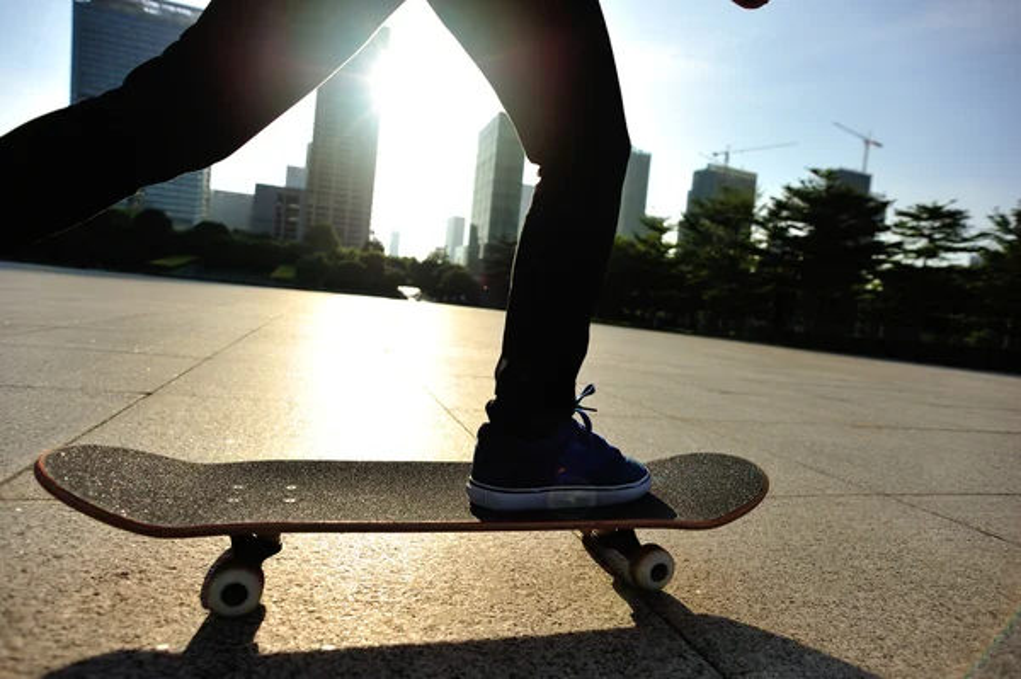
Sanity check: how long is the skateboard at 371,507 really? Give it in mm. 801 mm.
